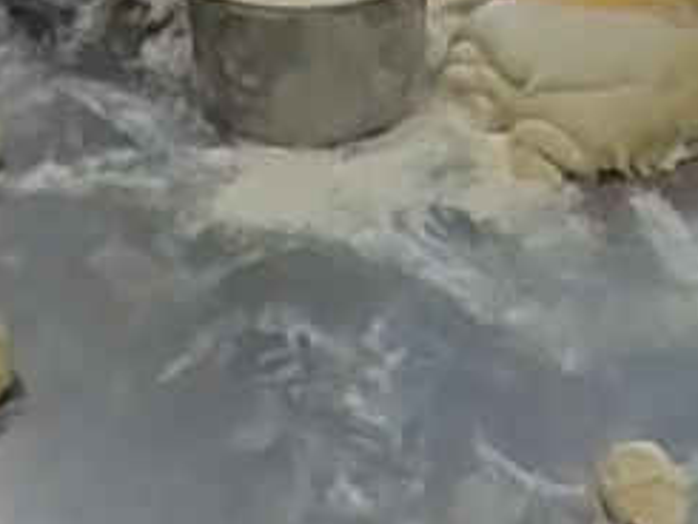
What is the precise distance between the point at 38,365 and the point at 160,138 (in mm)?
189

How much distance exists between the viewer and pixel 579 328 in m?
0.755

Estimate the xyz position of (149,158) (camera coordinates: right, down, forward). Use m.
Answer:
(-0.110, -0.058, 0.889)

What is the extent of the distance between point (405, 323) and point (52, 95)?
0.296 m

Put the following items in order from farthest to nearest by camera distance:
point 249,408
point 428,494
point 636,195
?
point 636,195
point 249,408
point 428,494

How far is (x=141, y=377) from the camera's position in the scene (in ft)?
2.470

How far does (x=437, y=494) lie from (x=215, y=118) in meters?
0.315

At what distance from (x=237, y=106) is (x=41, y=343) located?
0.617 feet

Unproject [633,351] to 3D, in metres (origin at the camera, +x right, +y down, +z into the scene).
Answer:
(0.132, 0.042, 0.746)

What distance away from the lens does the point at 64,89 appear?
94.5 centimetres

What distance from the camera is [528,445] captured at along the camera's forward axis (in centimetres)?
69.3

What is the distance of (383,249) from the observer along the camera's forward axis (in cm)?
82.6

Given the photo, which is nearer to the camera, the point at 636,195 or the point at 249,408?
the point at 249,408

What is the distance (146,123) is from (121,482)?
0.284m

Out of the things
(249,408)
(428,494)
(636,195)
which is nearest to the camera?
(428,494)

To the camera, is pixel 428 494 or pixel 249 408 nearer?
pixel 428 494

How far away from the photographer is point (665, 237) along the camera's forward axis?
83.0 centimetres

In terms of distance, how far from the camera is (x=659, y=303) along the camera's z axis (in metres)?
0.777

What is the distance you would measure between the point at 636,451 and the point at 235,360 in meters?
0.206

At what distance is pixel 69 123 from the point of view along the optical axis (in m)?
0.919

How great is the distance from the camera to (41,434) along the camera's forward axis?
714 mm

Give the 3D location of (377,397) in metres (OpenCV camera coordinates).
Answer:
(0.013, 0.061, 0.727)
